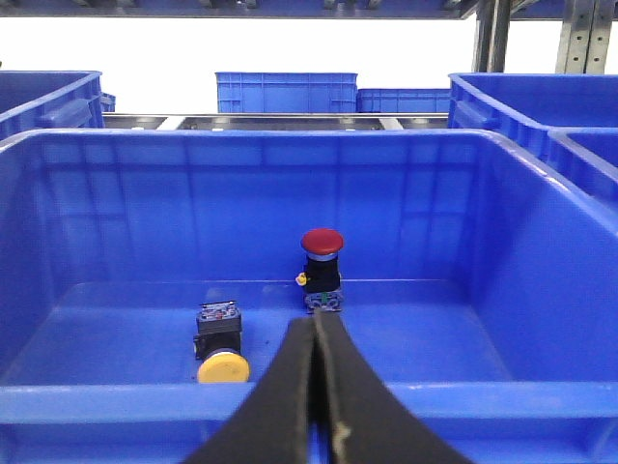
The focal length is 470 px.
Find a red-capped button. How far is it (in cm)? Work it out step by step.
Position in the image: (323, 242)
Edge pixels: (301, 241), (343, 241)
Size in the image = 343 − 301 = 42 px
Physical size ≈ 3.5 cm
Distance from the camera = focal length × physical size / size in the image = 470 × 3.5 / 42 = 39.2 cm
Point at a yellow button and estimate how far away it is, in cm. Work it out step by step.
Position in the image: (226, 366)
Edge pixels: (199, 367), (248, 367)
Size in the image = 248 − 199 = 49 px
Physical size ≈ 3.3 cm
Distance from the camera = focal length × physical size / size in the image = 470 × 3.3 / 49 = 31.7 cm
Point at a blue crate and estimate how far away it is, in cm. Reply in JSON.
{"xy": [477, 258], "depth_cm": 42.9}
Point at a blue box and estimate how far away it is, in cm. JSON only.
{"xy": [75, 101], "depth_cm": 54.4}
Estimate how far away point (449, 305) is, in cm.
43.9
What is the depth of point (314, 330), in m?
0.104
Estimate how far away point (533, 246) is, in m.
0.326
